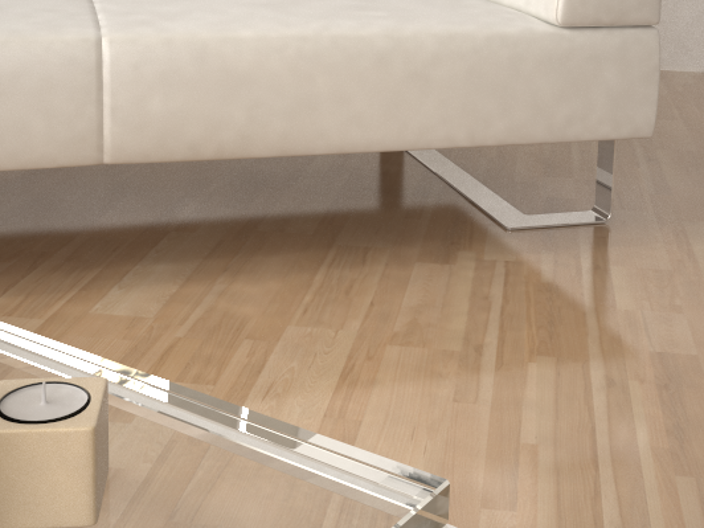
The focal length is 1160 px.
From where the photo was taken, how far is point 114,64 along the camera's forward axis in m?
1.61

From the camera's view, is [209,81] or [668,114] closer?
[209,81]

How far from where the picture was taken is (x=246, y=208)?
83.4 inches

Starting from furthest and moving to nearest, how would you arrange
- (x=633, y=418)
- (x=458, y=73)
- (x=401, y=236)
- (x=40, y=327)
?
1. (x=401, y=236)
2. (x=458, y=73)
3. (x=40, y=327)
4. (x=633, y=418)

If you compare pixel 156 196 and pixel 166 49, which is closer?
pixel 166 49

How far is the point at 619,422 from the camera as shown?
1375mm

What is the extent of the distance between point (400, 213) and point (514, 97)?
397mm

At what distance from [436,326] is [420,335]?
1.5 inches

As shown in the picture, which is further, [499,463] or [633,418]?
[633,418]

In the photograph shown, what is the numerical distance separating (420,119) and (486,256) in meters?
0.27

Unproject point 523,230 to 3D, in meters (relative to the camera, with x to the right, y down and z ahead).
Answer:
(0.30, -0.06, 2.02)

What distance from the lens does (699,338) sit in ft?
5.26

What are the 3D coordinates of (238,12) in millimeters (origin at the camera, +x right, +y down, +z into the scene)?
(-173, -377, 1726)

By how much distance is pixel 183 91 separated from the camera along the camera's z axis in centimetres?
164

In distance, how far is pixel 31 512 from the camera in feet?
2.28

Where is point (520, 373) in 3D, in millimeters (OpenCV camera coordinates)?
(211, 134, 1491)

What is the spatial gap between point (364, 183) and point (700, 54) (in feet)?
5.56

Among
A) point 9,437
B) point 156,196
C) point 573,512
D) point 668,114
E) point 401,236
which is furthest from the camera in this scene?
point 668,114

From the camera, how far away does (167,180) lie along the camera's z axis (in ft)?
7.48

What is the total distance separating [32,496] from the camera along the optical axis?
2.27ft

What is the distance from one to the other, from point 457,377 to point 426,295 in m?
0.27

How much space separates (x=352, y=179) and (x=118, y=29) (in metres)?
0.78

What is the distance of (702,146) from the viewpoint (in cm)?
263
